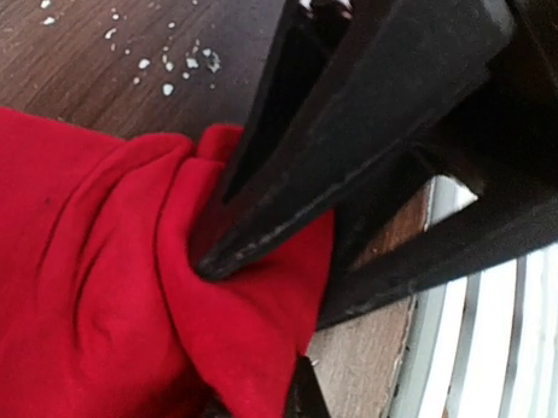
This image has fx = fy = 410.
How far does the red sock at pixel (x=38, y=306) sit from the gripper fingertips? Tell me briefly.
From the end effector fingertips to the red sock at pixel (x=38, y=306) it is 5.9 cm.
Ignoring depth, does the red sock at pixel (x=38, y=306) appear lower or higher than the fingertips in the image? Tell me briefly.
The red sock at pixel (x=38, y=306) is higher in the image.
